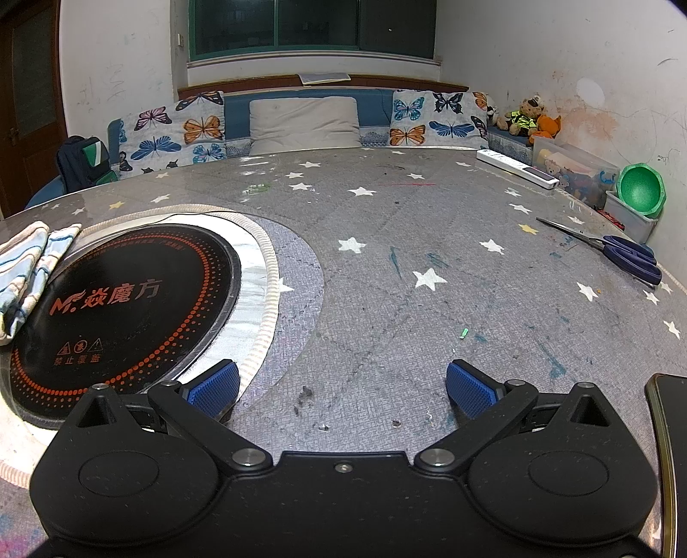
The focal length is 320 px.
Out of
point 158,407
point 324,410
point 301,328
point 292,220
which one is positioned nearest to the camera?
point 158,407

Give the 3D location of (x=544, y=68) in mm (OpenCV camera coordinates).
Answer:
(1147, -1269, 1258)

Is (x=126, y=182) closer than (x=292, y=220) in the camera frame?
No

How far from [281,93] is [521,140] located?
137.4 centimetres

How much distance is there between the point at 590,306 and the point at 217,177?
44.4 centimetres

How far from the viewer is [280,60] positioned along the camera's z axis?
1.876m

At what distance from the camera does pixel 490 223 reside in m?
0.301

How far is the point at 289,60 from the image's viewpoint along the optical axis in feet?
6.220

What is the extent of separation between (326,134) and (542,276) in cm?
153.1

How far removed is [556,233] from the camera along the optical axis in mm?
297

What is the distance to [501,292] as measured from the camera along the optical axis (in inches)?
8.25

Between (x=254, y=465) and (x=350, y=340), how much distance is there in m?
0.123

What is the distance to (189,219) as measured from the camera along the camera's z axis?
29.8cm

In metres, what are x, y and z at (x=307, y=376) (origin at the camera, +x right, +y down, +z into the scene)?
(-0.019, 0.043, 0.155)

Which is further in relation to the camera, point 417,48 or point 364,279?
point 417,48

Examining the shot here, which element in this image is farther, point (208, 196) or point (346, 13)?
point (346, 13)

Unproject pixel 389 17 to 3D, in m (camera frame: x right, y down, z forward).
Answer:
(0.367, -2.247, 1.948)

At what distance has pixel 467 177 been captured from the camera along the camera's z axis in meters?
0.419

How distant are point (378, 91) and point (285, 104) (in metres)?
0.574

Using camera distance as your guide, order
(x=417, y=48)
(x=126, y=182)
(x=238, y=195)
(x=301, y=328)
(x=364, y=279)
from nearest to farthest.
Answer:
1. (x=301, y=328)
2. (x=364, y=279)
3. (x=238, y=195)
4. (x=126, y=182)
5. (x=417, y=48)

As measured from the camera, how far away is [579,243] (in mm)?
284

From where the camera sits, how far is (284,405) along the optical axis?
141mm

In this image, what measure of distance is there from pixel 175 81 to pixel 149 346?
203.8 cm
